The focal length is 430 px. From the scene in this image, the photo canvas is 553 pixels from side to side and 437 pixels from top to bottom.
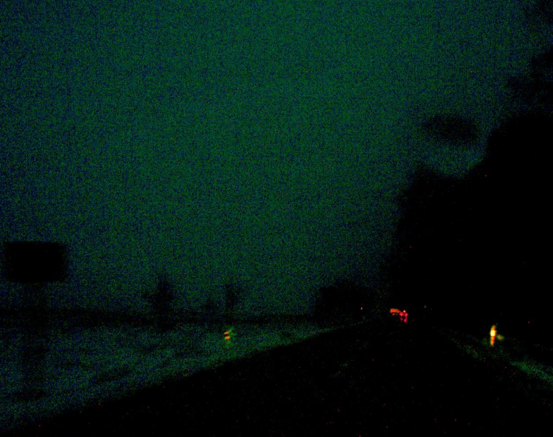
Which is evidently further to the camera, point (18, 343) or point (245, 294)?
point (18, 343)

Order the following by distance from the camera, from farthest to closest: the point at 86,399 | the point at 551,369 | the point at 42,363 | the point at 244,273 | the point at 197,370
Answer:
the point at 244,273 > the point at 42,363 > the point at 197,370 > the point at 551,369 > the point at 86,399

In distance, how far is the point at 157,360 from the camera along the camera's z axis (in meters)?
14.7

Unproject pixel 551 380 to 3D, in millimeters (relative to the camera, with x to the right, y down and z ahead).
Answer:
(4996, 2855, 6622)

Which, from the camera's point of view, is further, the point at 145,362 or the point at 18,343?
the point at 18,343

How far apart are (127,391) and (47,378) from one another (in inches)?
144

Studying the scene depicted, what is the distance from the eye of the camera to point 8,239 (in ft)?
29.2

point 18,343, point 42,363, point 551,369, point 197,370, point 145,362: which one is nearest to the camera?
point 551,369

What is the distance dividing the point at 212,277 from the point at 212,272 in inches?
8.3

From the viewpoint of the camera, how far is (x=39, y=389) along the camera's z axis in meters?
10.3

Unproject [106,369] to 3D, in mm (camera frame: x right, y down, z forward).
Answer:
(-4409, 4131, 12676)

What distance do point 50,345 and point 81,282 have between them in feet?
30.5

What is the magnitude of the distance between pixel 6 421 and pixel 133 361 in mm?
7832

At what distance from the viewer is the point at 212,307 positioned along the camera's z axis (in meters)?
15.0

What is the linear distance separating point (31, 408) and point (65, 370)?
5.04 m

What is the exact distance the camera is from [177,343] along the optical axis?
60.4 feet

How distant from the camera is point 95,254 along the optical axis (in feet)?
29.3

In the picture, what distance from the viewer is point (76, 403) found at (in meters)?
7.77

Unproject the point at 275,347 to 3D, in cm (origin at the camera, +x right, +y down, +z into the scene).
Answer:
(3, 483, 1638)

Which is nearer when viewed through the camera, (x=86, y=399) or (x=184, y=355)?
(x=86, y=399)

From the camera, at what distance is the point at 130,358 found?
14720 millimetres

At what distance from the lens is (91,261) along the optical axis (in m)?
8.86

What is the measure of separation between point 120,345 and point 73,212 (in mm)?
9416
